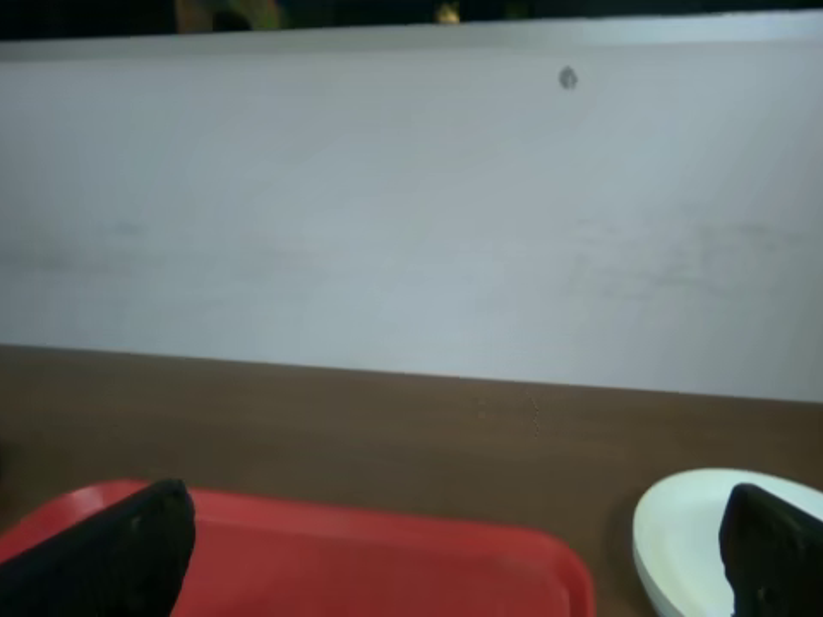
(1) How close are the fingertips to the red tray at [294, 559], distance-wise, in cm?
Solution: Approx. 35 cm.
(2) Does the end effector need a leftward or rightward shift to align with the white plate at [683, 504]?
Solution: Right.
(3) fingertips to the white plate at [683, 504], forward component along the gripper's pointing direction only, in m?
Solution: Approx. 0.25 m.
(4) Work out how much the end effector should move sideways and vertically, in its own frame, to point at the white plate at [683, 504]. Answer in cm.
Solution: Right by 17 cm / down by 24 cm.
